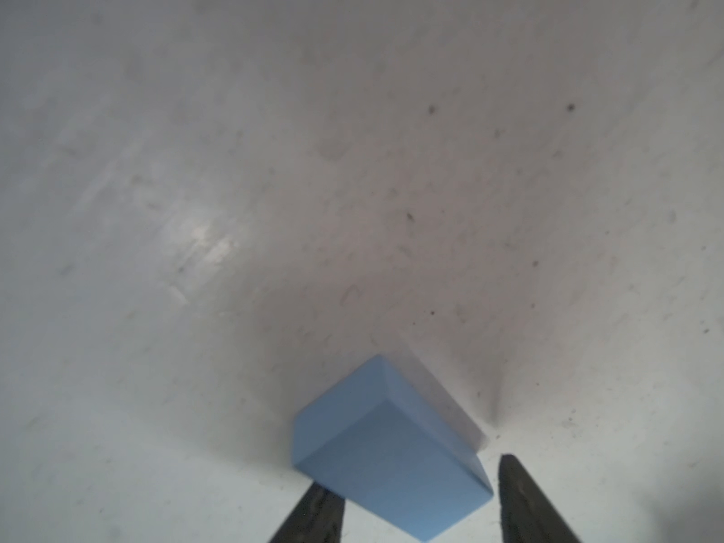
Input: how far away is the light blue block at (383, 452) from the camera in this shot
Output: 7.6 centimeters
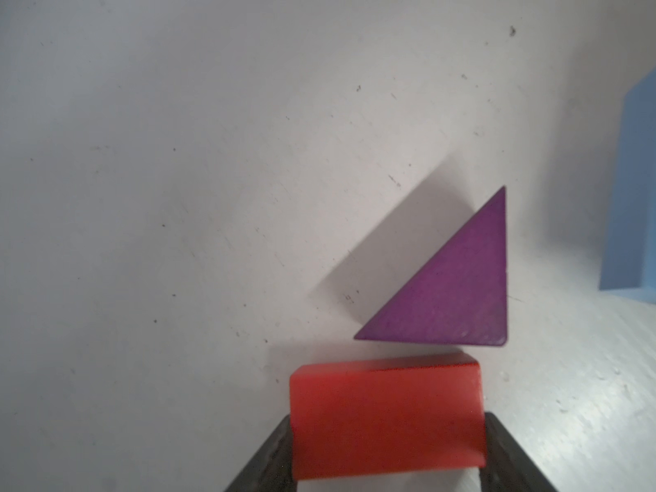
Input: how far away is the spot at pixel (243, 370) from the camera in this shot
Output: 10.5 centimeters
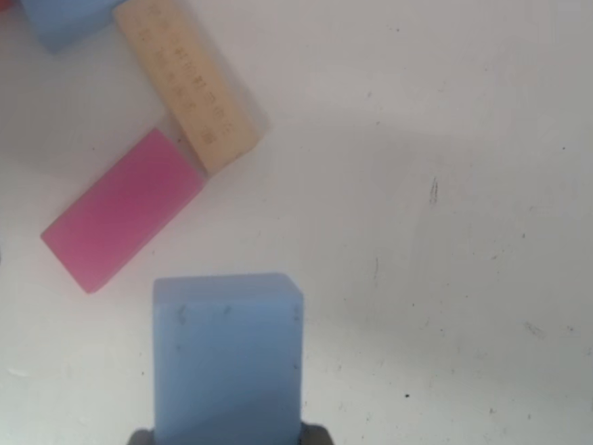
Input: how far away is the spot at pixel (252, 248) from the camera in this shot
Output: 18.7 centimeters
